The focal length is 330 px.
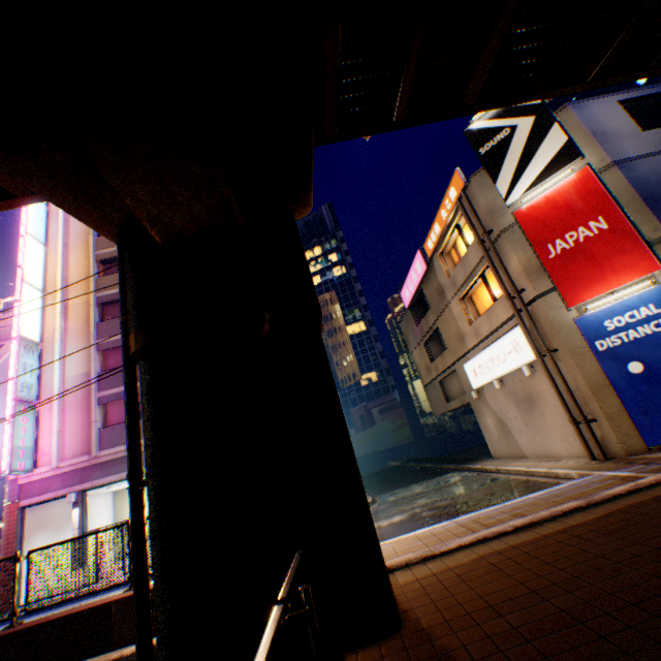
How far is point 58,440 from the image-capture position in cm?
1705

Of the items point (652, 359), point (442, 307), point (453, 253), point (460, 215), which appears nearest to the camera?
point (652, 359)

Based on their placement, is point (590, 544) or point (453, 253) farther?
point (453, 253)

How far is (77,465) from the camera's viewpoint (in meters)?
16.8

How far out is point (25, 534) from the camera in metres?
16.1

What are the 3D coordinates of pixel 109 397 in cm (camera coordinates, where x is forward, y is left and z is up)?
(1795, 1198, -362)

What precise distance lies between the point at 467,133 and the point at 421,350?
50.0 ft

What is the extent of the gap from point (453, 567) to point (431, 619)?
154 centimetres

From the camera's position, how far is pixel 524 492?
1045cm

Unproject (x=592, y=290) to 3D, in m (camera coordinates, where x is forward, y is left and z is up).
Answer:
(11.06, -8.76, 1.33)

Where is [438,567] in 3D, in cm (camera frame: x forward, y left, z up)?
(565, -184, -405)

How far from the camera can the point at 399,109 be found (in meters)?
7.80

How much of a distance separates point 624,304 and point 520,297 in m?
3.05

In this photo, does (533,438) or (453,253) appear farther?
(453,253)

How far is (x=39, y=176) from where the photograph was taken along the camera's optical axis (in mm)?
4746

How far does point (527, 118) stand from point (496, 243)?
15.7ft

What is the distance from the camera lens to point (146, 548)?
476 cm

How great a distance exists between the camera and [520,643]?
10.8 ft

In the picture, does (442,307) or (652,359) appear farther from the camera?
(442,307)

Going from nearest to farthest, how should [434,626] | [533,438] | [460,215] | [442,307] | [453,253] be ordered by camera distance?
[434,626] → [533,438] → [460,215] → [453,253] → [442,307]

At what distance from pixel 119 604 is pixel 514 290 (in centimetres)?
1460

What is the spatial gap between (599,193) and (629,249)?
2.17 meters

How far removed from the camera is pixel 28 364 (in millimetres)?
17734
